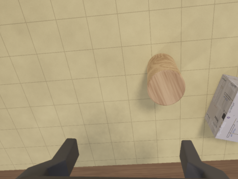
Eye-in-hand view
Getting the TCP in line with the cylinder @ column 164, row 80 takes 3.2 cm to the right and 3.7 cm up.
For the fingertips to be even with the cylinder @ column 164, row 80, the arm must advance 5.6 cm.
